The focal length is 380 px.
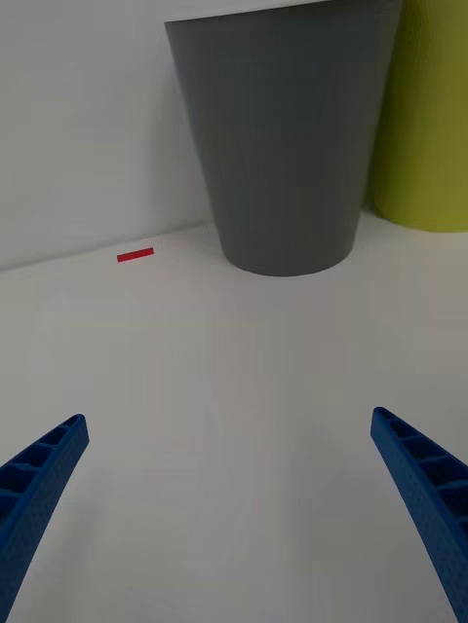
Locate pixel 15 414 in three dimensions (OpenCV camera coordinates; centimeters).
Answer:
(-17.1, 7.9, 29.8)

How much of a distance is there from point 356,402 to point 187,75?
29.1 cm

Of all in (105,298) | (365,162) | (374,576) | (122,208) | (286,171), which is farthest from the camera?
(122,208)

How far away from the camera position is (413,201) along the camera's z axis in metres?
0.433

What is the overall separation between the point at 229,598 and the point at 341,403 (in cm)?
13.9

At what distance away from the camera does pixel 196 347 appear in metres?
0.336

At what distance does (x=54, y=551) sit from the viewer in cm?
21.5

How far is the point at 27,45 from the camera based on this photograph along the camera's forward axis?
0.370 m

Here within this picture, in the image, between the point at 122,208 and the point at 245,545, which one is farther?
the point at 122,208

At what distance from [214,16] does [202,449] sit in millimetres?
293

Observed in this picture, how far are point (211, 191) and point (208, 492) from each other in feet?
0.929

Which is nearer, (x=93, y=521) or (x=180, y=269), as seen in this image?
(x=93, y=521)

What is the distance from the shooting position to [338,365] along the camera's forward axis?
0.988ft

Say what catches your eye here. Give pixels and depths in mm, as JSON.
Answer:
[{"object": "gray bin", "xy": [284, 146], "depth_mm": 312}, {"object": "green bin", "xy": [429, 117], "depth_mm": 372}]

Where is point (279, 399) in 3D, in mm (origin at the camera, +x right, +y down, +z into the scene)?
(34, 63, 282)

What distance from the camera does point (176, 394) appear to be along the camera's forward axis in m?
0.296

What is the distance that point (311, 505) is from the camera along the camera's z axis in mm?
220

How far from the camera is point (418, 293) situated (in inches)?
14.15
